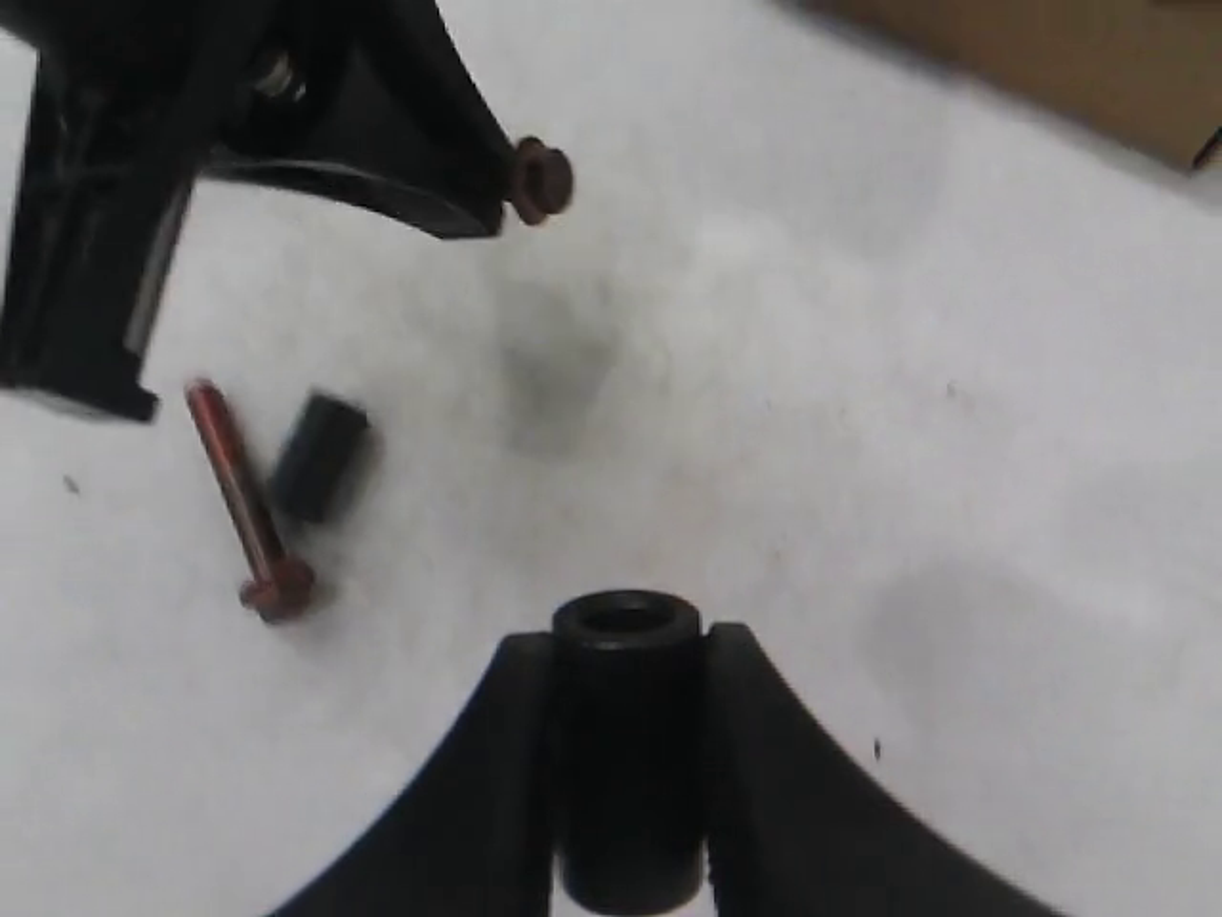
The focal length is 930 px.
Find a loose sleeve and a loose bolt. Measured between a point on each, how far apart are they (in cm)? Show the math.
Loose sleeve: pixel (321, 455), depth ≈ 23.2 cm
Loose bolt: pixel (239, 501), depth ≈ 23.1 cm
Gap in the image plane ≈ 2.3 cm
Depth gap = 23.2 − 23.1 = 0.1 cm
Straight-line distance = √(gap in the image plane² + depth gap²) = √(2.3² + 0.1²) = 2.3 cm
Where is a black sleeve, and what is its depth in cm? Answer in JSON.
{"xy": [627, 734], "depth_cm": 10.4}
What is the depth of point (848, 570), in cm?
22.6
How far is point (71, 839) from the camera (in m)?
0.223
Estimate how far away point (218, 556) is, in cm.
23.5
